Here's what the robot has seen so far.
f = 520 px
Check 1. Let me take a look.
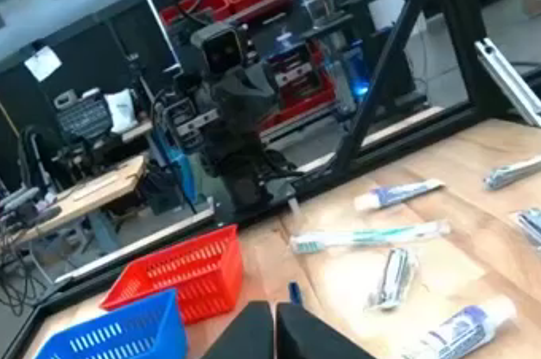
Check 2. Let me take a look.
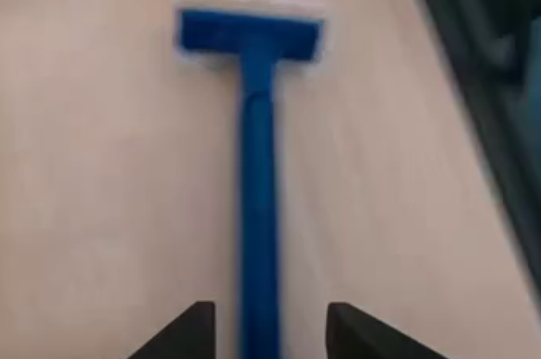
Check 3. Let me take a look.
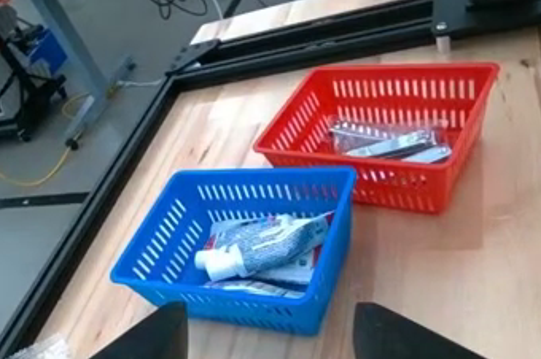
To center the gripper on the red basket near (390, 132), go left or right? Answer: Right.
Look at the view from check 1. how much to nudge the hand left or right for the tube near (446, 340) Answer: Right by 13.3 cm.
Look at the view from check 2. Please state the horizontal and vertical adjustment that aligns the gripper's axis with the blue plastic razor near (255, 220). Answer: Left by 0.3 cm; up by 1.7 cm.
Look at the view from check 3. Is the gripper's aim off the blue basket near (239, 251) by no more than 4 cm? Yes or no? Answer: No.
